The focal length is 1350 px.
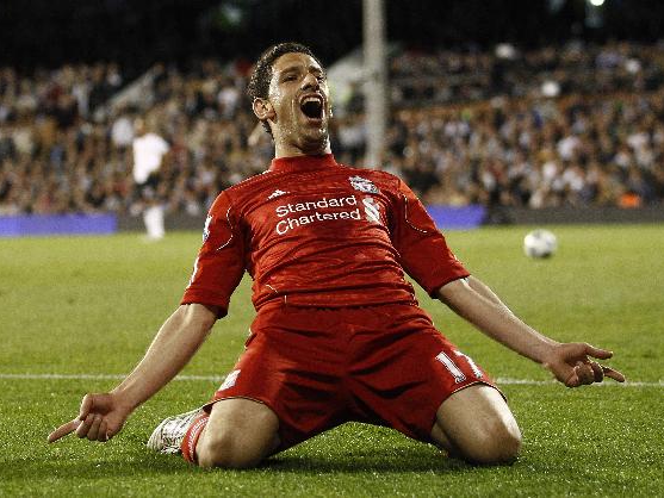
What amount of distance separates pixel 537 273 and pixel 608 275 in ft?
2.84

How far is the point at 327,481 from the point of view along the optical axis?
4004 millimetres

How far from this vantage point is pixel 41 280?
46.3 feet

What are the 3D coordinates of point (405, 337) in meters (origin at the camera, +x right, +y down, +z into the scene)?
(0.24, 0.29, 4.35)

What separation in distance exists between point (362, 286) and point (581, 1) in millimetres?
30806

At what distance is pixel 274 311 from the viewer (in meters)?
4.37

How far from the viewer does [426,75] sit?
3084 centimetres

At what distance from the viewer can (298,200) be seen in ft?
14.7

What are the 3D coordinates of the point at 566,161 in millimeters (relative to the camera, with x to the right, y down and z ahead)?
(4570, -1705, 26236)

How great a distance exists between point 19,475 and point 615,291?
323 inches

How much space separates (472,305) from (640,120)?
906 inches

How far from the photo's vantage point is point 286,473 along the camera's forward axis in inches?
163

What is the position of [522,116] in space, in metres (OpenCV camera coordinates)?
(3.94, -2.75, 27.85)

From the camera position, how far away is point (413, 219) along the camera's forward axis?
15.2 ft

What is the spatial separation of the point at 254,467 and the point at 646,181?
22142 mm

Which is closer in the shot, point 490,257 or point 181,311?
point 181,311

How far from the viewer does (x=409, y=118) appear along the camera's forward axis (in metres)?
29.6

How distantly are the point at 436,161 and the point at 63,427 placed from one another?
24182 mm

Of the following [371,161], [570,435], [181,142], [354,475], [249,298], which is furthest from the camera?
[181,142]

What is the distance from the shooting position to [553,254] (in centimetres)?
1661

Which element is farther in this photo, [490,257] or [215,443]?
[490,257]

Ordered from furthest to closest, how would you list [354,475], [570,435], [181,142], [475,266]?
[181,142]
[475,266]
[570,435]
[354,475]

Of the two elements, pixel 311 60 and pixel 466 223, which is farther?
pixel 466 223
